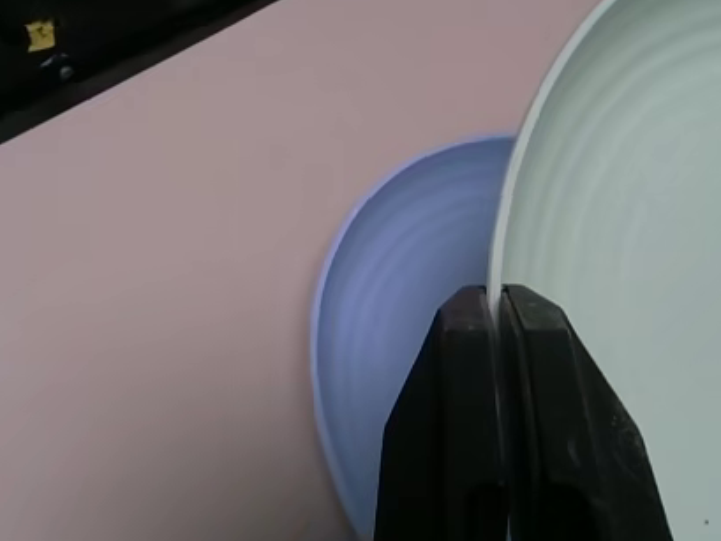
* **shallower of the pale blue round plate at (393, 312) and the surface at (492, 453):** the surface at (492, 453)
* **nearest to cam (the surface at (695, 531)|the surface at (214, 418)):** the surface at (695, 531)
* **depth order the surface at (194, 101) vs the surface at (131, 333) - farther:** the surface at (194, 101)
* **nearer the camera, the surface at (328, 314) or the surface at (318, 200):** the surface at (328, 314)
